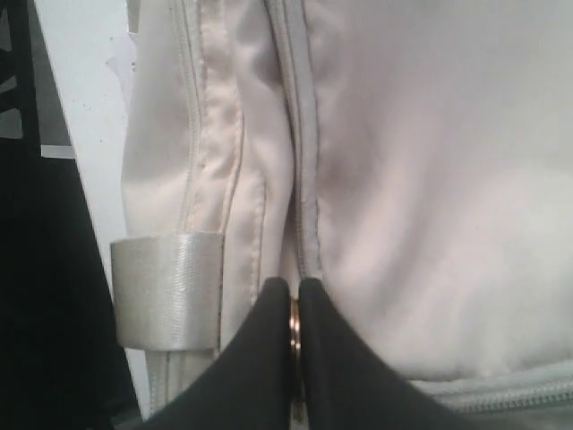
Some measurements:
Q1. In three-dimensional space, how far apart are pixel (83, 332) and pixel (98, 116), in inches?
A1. Straight line: 7.3 in.

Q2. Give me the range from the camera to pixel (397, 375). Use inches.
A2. It's about 2.9 in away.

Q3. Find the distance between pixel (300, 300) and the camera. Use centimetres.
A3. Close to 10.4 cm.

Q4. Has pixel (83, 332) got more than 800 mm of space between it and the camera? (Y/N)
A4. N

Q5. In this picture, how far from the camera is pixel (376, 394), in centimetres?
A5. That's 6.7 cm.

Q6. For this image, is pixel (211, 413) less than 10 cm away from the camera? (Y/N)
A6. Y

